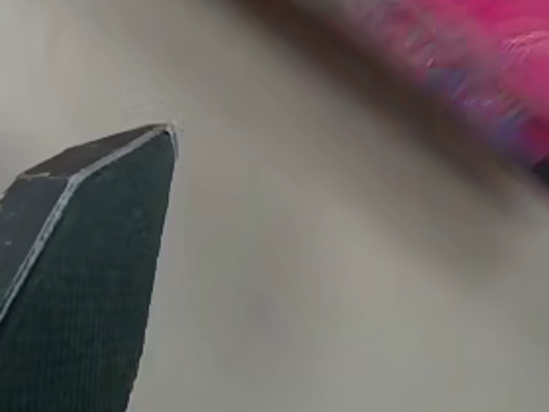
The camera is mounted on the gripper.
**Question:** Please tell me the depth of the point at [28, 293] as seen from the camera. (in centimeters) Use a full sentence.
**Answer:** Looking through the camera, the point at [28, 293] is about 6.8 cm away.

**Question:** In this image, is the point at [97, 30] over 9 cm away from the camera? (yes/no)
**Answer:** Yes

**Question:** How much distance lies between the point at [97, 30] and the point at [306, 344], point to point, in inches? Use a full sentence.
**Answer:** The estimated distance from the point at [306, 344] to the point at [97, 30] is 2.5 in.

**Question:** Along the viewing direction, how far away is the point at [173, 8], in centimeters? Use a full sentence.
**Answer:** Looking through the camera, the point at [173, 8] is about 14.4 cm away.

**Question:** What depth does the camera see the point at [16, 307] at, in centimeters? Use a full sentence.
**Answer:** The estimated depth of the point at [16, 307] from the camera is 6.7 cm.

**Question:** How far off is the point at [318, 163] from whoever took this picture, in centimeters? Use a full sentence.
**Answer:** The z-distance from the camera to the point at [318, 163] is 14.9 cm.

